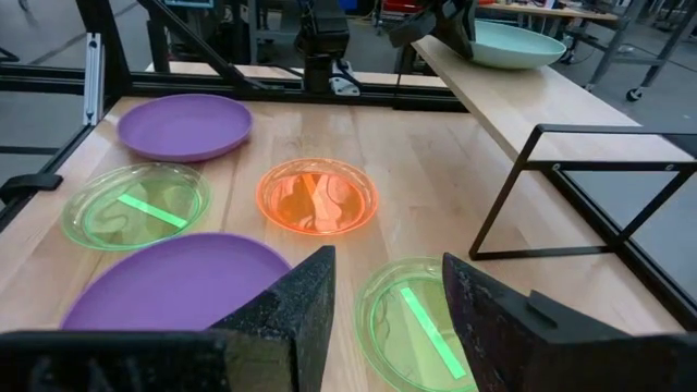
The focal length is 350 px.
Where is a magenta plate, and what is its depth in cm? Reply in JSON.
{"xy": [182, 129], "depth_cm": 55.3}
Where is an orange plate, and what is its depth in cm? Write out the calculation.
Position in the image: (316, 192)
Edges: (256, 196), (377, 196)
Size in the image = 377 − 256 = 121 px
Physical size ≈ 15.6 cm
Depth = focal length × physical size ÷ size in the image = 350 × 15.6 ÷ 121 = 45.1 cm
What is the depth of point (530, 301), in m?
0.069
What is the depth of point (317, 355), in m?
0.079
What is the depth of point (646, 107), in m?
3.017
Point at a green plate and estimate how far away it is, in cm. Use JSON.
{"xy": [142, 203], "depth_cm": 42.2}
